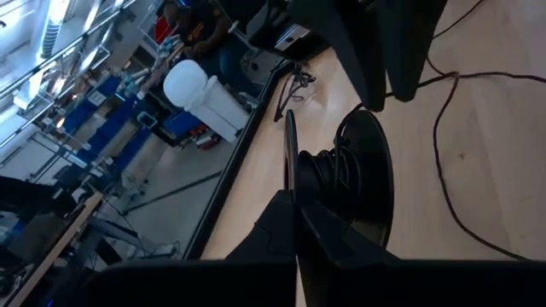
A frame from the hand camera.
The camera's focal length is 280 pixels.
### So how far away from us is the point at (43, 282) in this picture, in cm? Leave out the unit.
169.9

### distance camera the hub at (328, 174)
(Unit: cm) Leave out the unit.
13.9

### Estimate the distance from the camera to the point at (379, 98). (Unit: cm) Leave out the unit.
13.9

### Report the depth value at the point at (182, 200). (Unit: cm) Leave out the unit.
289.3

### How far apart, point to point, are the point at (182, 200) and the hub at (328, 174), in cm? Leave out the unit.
296.4

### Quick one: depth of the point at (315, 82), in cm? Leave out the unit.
49.8

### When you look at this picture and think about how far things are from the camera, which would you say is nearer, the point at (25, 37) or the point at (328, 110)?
point at (328, 110)

